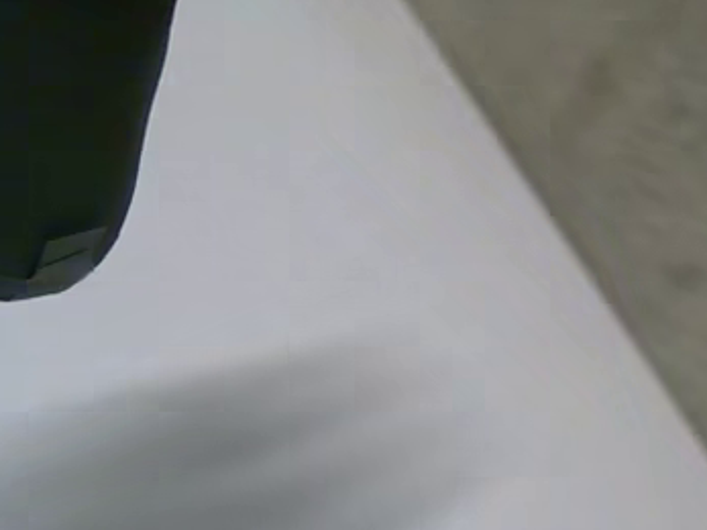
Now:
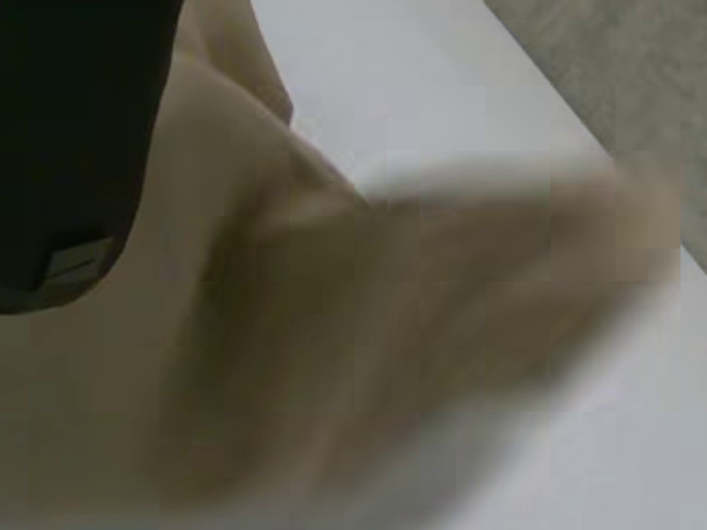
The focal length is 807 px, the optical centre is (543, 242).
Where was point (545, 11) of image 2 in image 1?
[521, 101]
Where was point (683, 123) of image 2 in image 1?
[650, 227]
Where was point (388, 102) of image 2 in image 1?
[333, 198]
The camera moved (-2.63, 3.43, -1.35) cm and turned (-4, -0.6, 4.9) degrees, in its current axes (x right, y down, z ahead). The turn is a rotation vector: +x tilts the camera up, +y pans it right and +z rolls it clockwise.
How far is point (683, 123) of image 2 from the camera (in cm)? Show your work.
Match in image 1: (650, 227)
Lens distortion: small
Corrected for the turn = (650, 227) rotated by (4, 0.6, -4.9) degrees = (655, 161)
Shift in y = 161 − 123 = 38 px
Pixels from centre = 161 − 242 = -81 px
Depth = (focal length × move down − pixels from centre × move ahead) / shift = (807 × 3.43 − (-81) × (-1.35)) / 38 = (2768.01 − 109.35) / 38 = 2658.66 / 38 = 70.0 cm
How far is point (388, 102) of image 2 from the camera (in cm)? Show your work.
Match in image 1: (333, 198)
Lens distortion: small
Corrected for the turn = (333, 198) rotated by (4, 0.6, -4.9) degrees = (335, 159)
Shift in y = 159 − 102 = 57 px
Pixels from centre = 159 − 242 = -83 px
Depth = (focal length × move down − pixels from centre × move ahead) / shift = (807 × 3.43 − (-83) × (-1.35)) / 57 = (2768.01 − 112.05) / 57 = 2655.96 / 57 = 46.6 cm
